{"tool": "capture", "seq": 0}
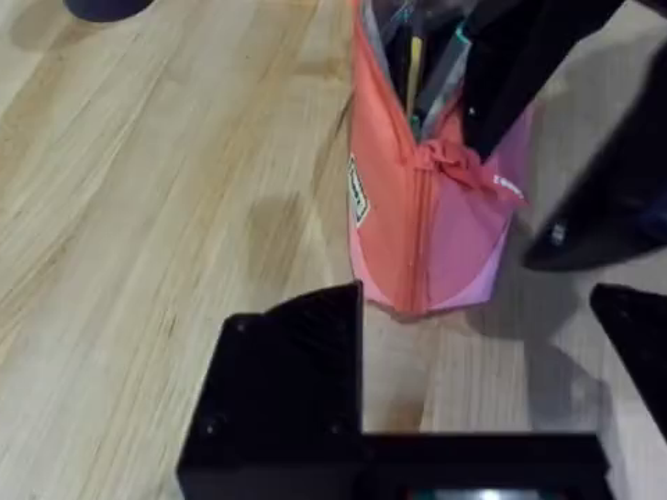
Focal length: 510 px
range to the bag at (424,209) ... 22.3 cm
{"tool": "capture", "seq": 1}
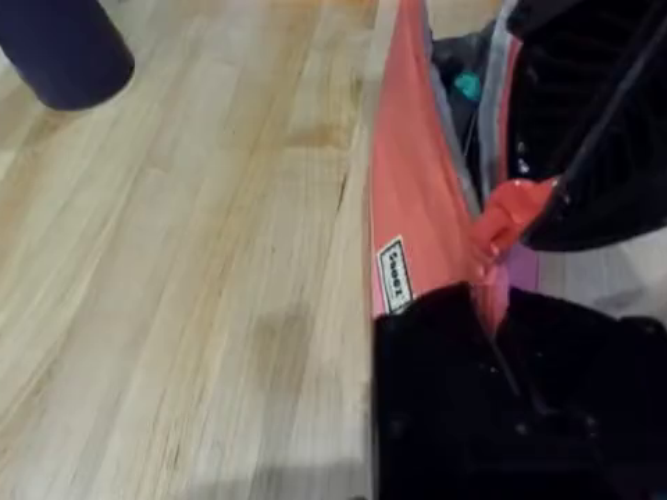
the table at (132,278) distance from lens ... 30.7 cm
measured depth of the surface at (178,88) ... 38.0 cm
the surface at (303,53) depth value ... 38.6 cm
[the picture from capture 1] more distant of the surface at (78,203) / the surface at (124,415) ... The surface at (78,203)
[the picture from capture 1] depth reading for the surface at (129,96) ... 38.0 cm
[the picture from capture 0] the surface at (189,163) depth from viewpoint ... 34.1 cm
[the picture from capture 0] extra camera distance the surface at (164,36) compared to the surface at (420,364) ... 12.0 cm
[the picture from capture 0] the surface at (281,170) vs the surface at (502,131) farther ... The surface at (281,170)
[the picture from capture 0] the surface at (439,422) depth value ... 26.0 cm
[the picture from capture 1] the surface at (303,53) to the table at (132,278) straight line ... 20.7 cm
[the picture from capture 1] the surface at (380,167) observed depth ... 25.0 cm
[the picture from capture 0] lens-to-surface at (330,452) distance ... 10.0 cm
